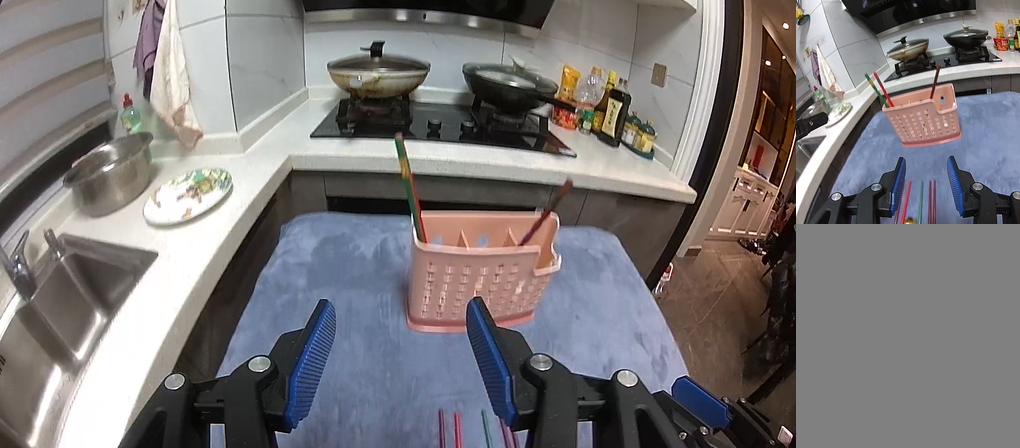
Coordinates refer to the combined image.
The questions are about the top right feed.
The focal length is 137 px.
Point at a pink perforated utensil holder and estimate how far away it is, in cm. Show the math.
Pixel: (925, 120)
Opposite edges: (892, 125), (957, 110)
Span in pixels = √((957 − 892)² + (125 − 110)²) = 67 px
True span ≈ 17.9 cm
Depth = focal length × true span ÷ span in pixels = 137 × 17.9 ÷ 67 = 36.6 cm
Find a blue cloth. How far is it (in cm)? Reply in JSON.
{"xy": [1003, 138], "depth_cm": 34.2}
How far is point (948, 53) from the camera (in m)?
1.03
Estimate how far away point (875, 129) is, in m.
0.55
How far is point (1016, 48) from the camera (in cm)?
78.3
